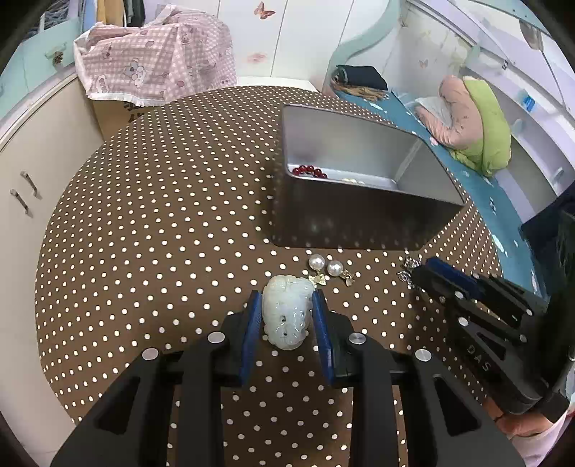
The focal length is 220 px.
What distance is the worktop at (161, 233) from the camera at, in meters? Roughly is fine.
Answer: 0.16 meters, roughly.
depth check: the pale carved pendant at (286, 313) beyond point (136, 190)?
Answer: No
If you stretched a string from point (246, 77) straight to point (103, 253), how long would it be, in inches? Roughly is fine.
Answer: Best guess: 60 inches.
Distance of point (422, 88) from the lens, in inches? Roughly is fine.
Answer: The depth is 50 inches.
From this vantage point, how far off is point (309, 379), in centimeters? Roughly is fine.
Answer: Roughly 12 centimeters.
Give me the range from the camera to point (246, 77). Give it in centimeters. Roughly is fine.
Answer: Somewhere near 117 centimeters.
